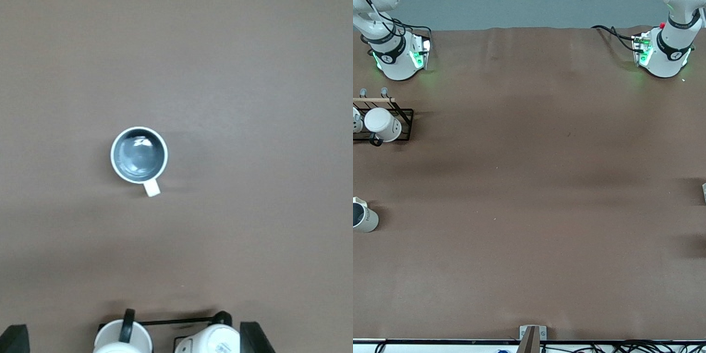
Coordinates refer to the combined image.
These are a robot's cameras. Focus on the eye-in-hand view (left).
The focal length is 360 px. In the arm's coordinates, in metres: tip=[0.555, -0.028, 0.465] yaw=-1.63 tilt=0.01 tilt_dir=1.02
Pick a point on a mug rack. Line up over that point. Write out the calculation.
Mug rack: at (127, 322)
Spot straight below the gripper: (151, 203)
Error right in the picture ≈ -0.037 m
Error up in the picture ≈ -0.168 m
Picture right, in the arm's axes = (cos(yaw), sin(yaw)) = (cos(-1.63), sin(-1.63)) = (-0.059, -0.998)
Picture up, in the arm's axes = (-sin(yaw), cos(yaw)) = (0.998, -0.059)
Move = error right × picture right + error up × picture up = -0.037 × (-0.059, -0.998) + (-0.168) × (0.998, -0.059) = (-0.165, 0.047) m
Target = tip + move = (0.555, -0.028) + (-0.165, 0.047) = (0.390, 0.019) m
Distance to move = √((-0.165)² + 0.047²) = 0.172 m
Lined up already (within 0.02 m)? 0.172 ≥ 0.02, so no
